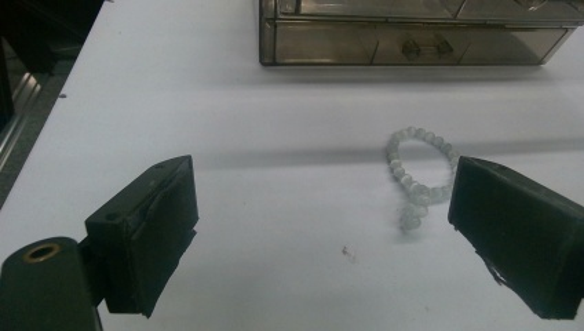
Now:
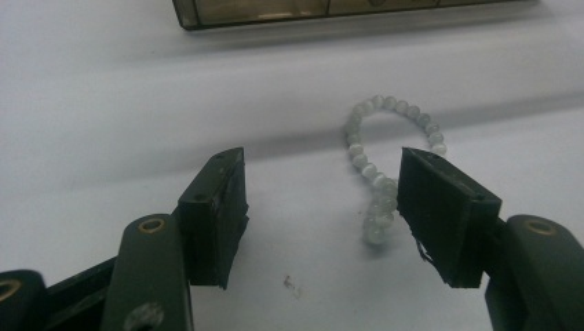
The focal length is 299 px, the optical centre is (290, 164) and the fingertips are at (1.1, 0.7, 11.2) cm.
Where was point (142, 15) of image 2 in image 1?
[228, 51]
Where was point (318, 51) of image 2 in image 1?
[364, 90]
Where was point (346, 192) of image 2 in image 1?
[387, 194]
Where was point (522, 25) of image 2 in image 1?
[527, 84]
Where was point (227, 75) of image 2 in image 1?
[294, 101]
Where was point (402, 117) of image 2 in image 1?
[430, 145]
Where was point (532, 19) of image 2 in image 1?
[535, 81]
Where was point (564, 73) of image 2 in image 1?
[560, 124]
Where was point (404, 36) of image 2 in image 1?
[431, 85]
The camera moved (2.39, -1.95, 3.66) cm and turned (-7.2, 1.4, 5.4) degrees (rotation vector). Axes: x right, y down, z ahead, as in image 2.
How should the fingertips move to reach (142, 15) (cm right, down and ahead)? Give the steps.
In image 1: (228, 51)
Lens distortion: small
Corrected for the turn = (228, 51) rotated by (7.2, -1.4, -5.4) degrees = (204, 12)
Disparity in x = 204 - 142 = 62 px
Pixels from centre = 204 - 290 = -86 px
Depth = (focal length * move right - pixels from centre * move ahead) / disparity = (299 * 2.39 - (-86) * 3.66) / 62 = (714.61 - (-314.76)) / 62 = 1029.37 / 62 = 16.6 cm
Right of the camera ≈ -8.3 cm
Down from the camera ≈ -8.4 cm
Offset = (right, down, depth) - fingertips = (-8.3, -8.4, 16.6) - (1.1, 0.7, 11.2) = (-9.4, -9.1, 5.4) cm
Between the fingers? no
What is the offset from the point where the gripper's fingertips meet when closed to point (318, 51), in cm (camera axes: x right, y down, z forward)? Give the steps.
In image 1: (364, 90)
Lens distortion: small
Corrected for the turn = (364, 90) rotated by (7.2, -1.4, -5.4) degrees = (350, 43)
Disparity in x = 350 - 318 = 32 px
Pixels from centre = 350 - 290 = 60 px
Depth = (focal length * move right - pixels from centre * move ahead) / disparity = (299 * 2.39 - 60 * 3.66) / 32 = (714.61 - 219.6) / 32 = 495.01 / 32 = 15.5 cm
Right of the camera = (x - centre x) * depth / focal length = (318 - 290) * 15.5 / 299 = 1.5 cm
Down from the camera = (y - centre y) * depth / focal length = (51 - 164) * 15.5 / 299 = -5.9 cm
Offset = (right, down, depth) - fingertips = (1.5, -5.9, 15.5) - (1.1, 0.7, 11.2) = (0.4, -6.6, 4.3) cm
Between the fingers? no
